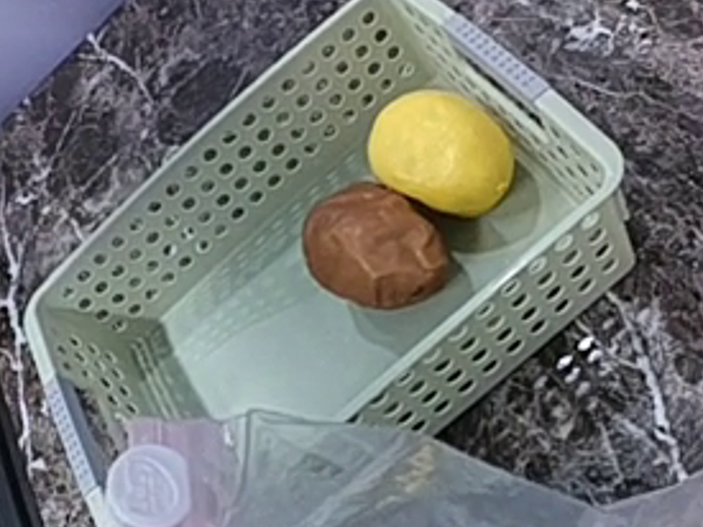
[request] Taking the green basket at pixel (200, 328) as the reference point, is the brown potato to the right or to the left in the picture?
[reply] Right.
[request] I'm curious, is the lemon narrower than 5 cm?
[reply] Nope.
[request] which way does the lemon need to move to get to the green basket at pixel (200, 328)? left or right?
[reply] Left.
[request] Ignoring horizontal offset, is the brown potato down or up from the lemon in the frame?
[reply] Down.
